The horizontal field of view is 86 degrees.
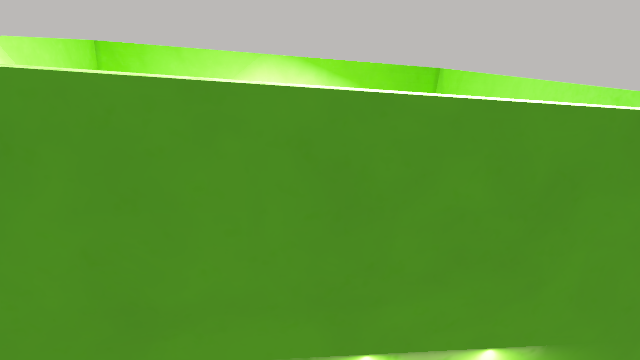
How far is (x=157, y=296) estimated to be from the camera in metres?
0.851

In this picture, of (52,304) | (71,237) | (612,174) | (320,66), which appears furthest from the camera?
(320,66)

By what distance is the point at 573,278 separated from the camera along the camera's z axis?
3.327 feet

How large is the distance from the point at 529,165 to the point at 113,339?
114.3 cm

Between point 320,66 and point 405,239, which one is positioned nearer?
point 405,239

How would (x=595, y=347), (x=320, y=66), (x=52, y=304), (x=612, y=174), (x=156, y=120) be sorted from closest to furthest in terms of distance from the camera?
1. (x=156, y=120)
2. (x=52, y=304)
3. (x=612, y=174)
4. (x=595, y=347)
5. (x=320, y=66)

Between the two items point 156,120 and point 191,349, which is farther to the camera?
point 191,349

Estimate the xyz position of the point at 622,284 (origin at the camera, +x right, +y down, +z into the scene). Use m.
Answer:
(0.926, 0.320, 1.050)

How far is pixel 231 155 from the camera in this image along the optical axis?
0.749 metres

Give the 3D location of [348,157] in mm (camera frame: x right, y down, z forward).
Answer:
(65, -52, 786)

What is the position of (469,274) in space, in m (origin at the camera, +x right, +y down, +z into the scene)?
(0.417, 0.264, 0.957)

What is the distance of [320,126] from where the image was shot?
75.2 cm

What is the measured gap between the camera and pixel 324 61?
4.297m

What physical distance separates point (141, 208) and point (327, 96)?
481 millimetres

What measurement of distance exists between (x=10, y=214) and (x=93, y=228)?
0.531ft

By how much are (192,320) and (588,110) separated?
43.82 inches

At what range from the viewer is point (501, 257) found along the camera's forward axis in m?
0.950

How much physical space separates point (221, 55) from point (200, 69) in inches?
12.09

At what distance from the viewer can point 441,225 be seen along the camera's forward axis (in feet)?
2.907

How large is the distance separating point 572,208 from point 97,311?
125.3 cm

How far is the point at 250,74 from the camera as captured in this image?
13.904 feet

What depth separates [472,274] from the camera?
958mm
